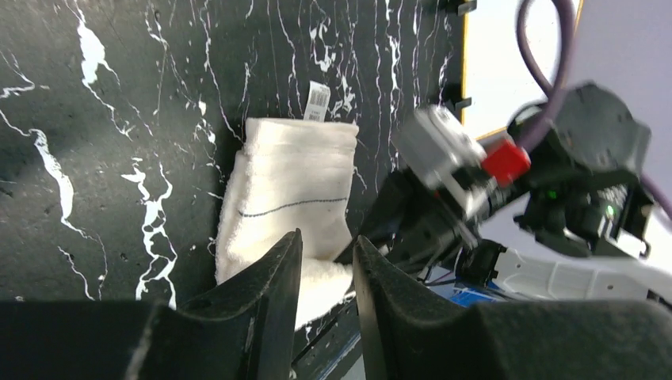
Point (x=192, y=237) — depth?
(a) 157 millimetres
(b) 398 millimetres
(c) 98 millimetres
(d) 250 millimetres
d
How far into the scene is point (x=280, y=122), counting from the camera?
(a) 509 millimetres
(b) 269 millimetres
b
Tell me how far it is between point (x=192, y=237) and point (x=595, y=205).
(a) 315 millimetres
(b) 794 millimetres
(c) 198 millimetres
(d) 500 millimetres
a
In this picture, how far from the camera is point (x=179, y=66)?
(a) 211 millimetres
(b) 548 millimetres
(c) 884 millimetres
(d) 340 millimetres
a
Point (x=595, y=205) is how far from the camera?
(a) 162 millimetres
(b) 272 millimetres
(c) 457 millimetres
b
Distance of point (x=209, y=88) relative to point (x=269, y=265)?
(a) 172 millimetres
(b) 107 millimetres
a
How far off is point (x=269, y=265) from whoever took this picture?
(a) 216 millimetres
(b) 100 millimetres
b
What's the distance from my viewpoint to point (x=209, y=88)?
(a) 395 millimetres
(b) 231 millimetres
b
